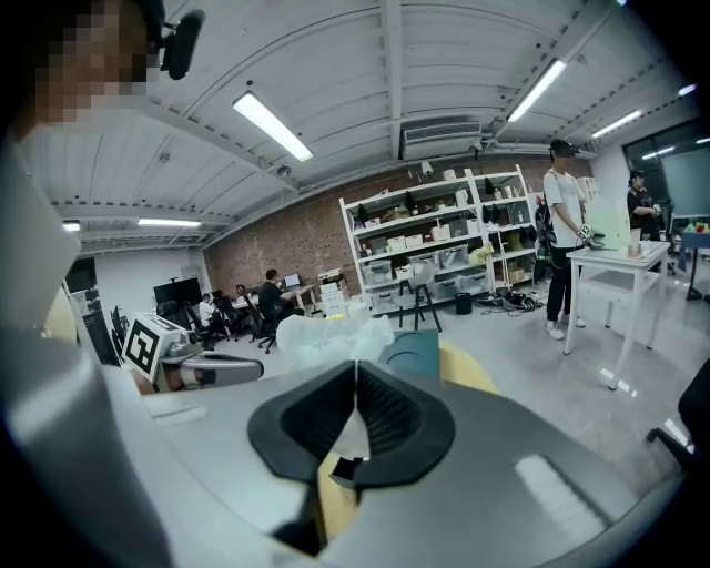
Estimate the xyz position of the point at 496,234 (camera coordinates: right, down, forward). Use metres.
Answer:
(2.281, -0.751, 2.241)

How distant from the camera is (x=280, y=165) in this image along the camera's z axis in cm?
230.8

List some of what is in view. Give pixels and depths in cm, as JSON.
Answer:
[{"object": "box", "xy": [415, 353], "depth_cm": 38.1}]

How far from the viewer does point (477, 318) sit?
184.6cm

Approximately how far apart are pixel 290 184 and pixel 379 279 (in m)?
2.46

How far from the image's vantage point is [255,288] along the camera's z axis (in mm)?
3730

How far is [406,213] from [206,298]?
4940mm

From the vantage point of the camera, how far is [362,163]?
9.675 feet

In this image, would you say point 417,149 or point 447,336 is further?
point 417,149

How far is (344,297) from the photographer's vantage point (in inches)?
113.47

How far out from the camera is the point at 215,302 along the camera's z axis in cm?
318.1

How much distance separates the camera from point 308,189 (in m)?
3.08

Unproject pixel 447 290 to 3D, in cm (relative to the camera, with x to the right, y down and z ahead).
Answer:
(131.5, 14.2, 227.2)

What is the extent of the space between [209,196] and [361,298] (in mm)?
3531

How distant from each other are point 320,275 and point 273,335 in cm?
134.5

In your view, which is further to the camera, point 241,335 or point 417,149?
point 241,335

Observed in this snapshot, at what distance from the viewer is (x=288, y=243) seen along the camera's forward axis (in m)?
3.44
